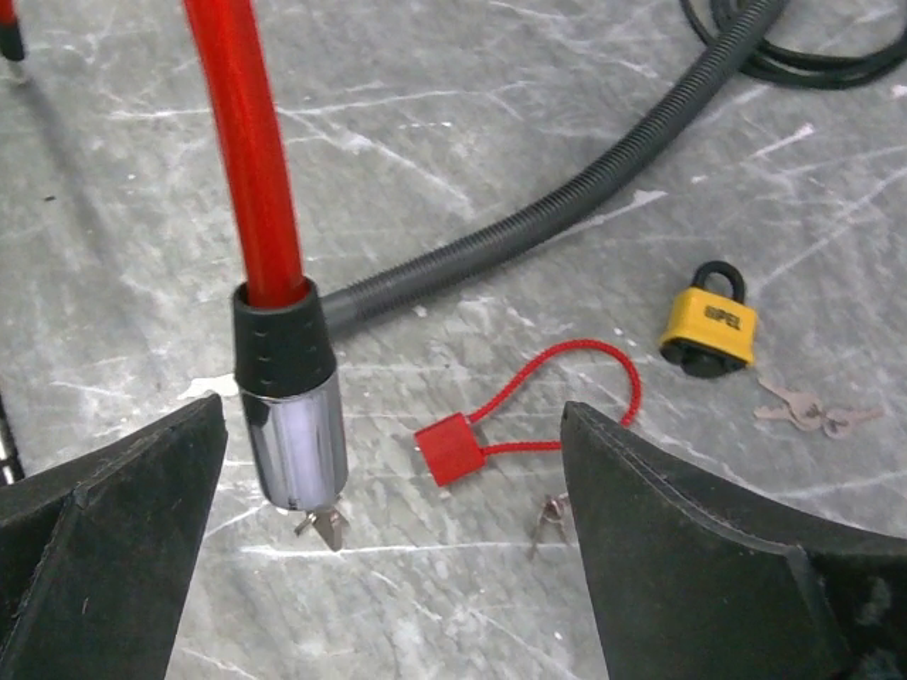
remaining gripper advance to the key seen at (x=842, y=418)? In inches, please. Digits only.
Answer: 4.6
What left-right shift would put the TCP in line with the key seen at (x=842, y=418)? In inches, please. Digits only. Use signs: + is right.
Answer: 10.3
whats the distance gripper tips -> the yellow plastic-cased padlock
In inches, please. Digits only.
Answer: 10.6
